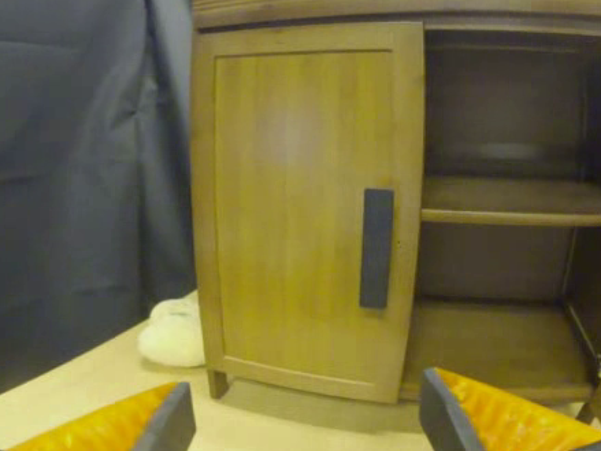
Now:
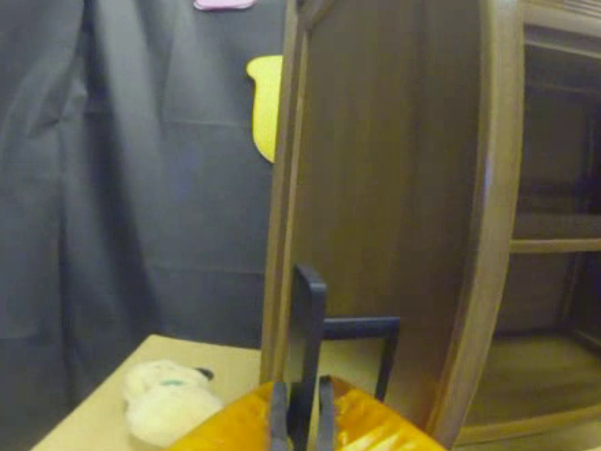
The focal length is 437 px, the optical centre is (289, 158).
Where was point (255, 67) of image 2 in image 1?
hidden
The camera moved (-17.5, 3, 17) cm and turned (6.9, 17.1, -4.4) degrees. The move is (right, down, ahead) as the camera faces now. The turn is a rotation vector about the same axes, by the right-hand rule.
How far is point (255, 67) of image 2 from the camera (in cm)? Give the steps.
In image 1: hidden, so can't triangulate
Depth ≈ 65.8 cm
